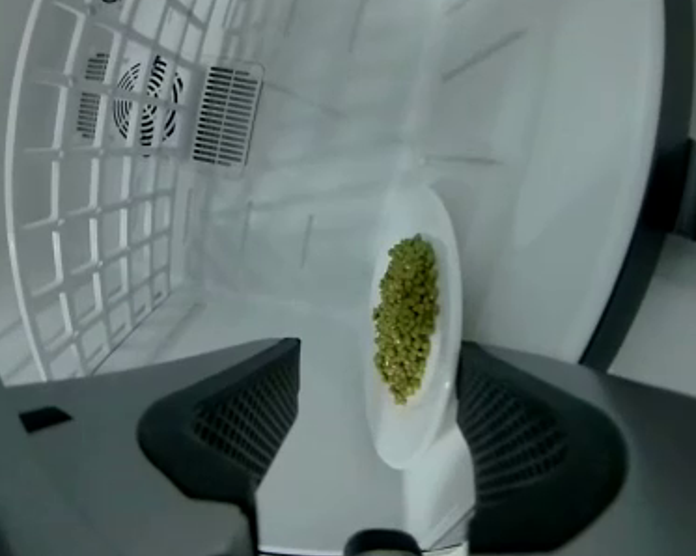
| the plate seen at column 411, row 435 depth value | 131 mm. |
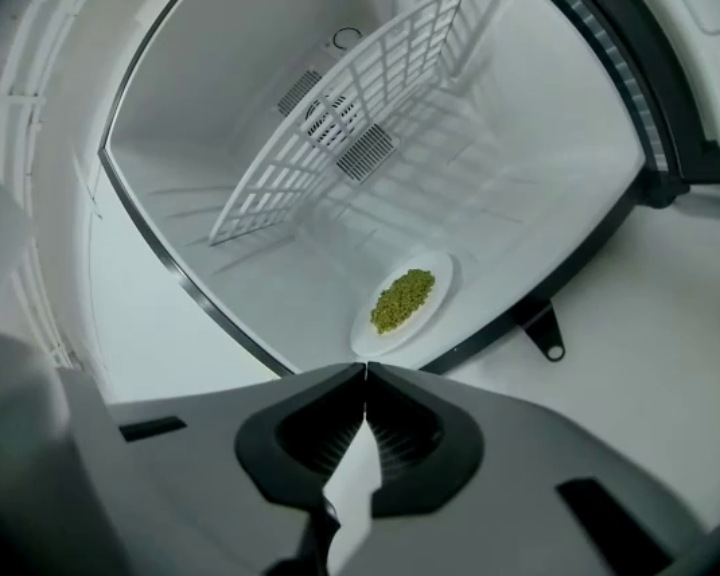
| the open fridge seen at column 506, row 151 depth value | 224 mm. |
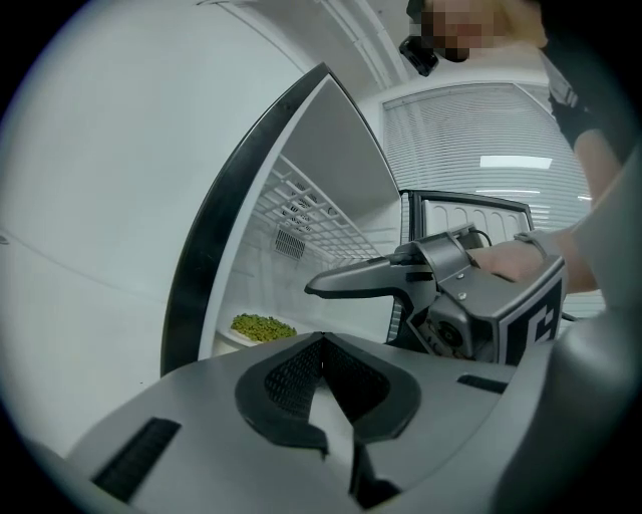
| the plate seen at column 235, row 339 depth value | 121 mm. |
